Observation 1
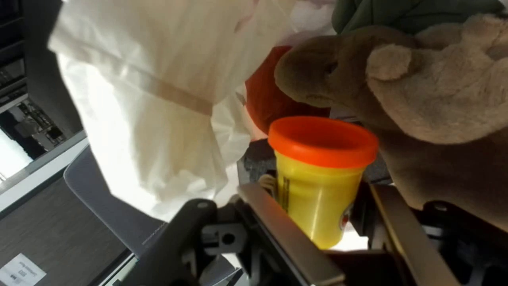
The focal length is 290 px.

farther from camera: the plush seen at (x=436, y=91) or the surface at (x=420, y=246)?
Comparing the surface at (x=420, y=246) and the plush seen at (x=436, y=91), the more distant object is the plush seen at (x=436, y=91).
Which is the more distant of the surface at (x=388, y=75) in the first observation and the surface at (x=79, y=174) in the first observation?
Between the surface at (x=388, y=75) in the first observation and the surface at (x=79, y=174) in the first observation, the more distant from the lens is the surface at (x=79, y=174) in the first observation.
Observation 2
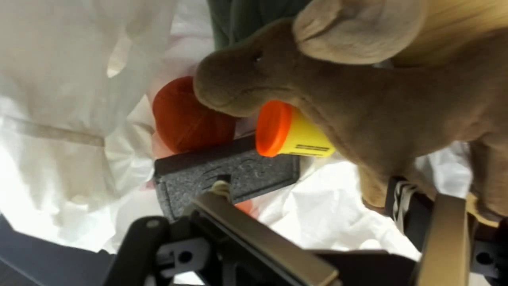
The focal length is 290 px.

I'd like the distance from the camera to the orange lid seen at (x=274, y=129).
The camera is separated from the orange lid seen at (x=274, y=129) by 7.8 inches.
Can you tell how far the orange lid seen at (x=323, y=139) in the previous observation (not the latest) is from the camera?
Judging by eye, the orange lid seen at (x=323, y=139) in the previous observation (not the latest) is 5.1 inches from the camera.
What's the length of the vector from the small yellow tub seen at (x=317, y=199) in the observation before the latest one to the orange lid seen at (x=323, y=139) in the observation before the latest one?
distance from the small yellow tub seen at (x=317, y=199) in the observation before the latest one to the orange lid seen at (x=323, y=139) in the observation before the latest one is roughly 1.0 inches
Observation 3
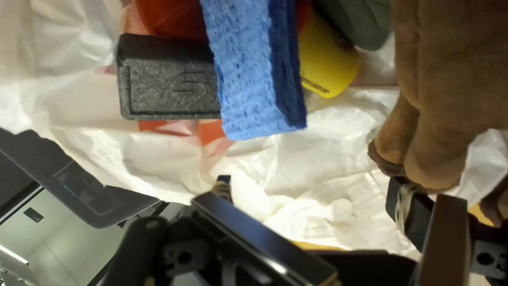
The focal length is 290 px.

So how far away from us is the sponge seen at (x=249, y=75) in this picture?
The estimated depth of the sponge seen at (x=249, y=75) from the camera is 6.0 inches.
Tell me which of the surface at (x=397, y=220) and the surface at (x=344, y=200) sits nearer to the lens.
Of the surface at (x=344, y=200) and the surface at (x=397, y=220), the one nearer the lens is the surface at (x=397, y=220).
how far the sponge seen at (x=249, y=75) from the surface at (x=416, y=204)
The 3D distance between the sponge seen at (x=249, y=75) and the surface at (x=416, y=204) comes to 4.0 inches.
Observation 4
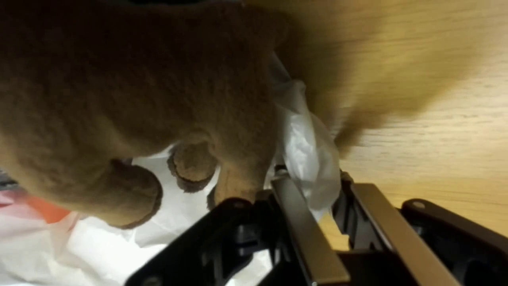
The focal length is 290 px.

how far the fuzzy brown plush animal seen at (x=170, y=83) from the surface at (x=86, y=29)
The straight-line distance between the fuzzy brown plush animal seen at (x=170, y=83) and the surface at (x=86, y=29) is 1.1 inches.
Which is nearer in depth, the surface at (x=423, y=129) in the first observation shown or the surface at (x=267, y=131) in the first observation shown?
Of the surface at (x=423, y=129) in the first observation shown and the surface at (x=267, y=131) in the first observation shown, the one in front from the camera's view is the surface at (x=423, y=129) in the first observation shown.
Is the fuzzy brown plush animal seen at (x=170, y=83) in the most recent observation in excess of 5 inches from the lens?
No.
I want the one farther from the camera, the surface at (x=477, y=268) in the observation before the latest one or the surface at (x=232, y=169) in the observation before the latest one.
Of the surface at (x=477, y=268) in the observation before the latest one and the surface at (x=232, y=169) in the observation before the latest one, the more remote from the camera is the surface at (x=232, y=169) in the observation before the latest one.
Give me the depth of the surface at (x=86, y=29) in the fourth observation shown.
The camera is separated from the surface at (x=86, y=29) in the fourth observation shown by 3.5 inches.
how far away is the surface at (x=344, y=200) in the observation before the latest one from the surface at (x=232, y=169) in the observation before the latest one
The straight-line distance between the surface at (x=232, y=169) in the observation before the latest one and the surface at (x=344, y=200) in the observation before the latest one is 4.0 inches.
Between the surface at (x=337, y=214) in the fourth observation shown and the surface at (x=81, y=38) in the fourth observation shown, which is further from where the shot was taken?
Depth comparison of the surface at (x=81, y=38) in the fourth observation shown and the surface at (x=337, y=214) in the fourth observation shown: the farther is the surface at (x=337, y=214) in the fourth observation shown.
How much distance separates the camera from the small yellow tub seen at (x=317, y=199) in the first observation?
Measured from the camera, the small yellow tub seen at (x=317, y=199) in the first observation is 4.9 inches away.
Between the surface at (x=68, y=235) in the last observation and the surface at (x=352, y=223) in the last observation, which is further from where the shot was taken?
Depth comparison of the surface at (x=352, y=223) in the last observation and the surface at (x=68, y=235) in the last observation: the farther is the surface at (x=68, y=235) in the last observation.
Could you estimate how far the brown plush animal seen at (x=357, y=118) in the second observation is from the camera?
Judging by eye, the brown plush animal seen at (x=357, y=118) in the second observation is 6.1 inches from the camera.
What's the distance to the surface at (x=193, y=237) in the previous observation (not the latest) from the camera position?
The depth of the surface at (x=193, y=237) in the previous observation (not the latest) is 4.3 inches.
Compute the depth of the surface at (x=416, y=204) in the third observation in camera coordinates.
From the lens, the surface at (x=416, y=204) in the third observation is about 5.3 inches away.
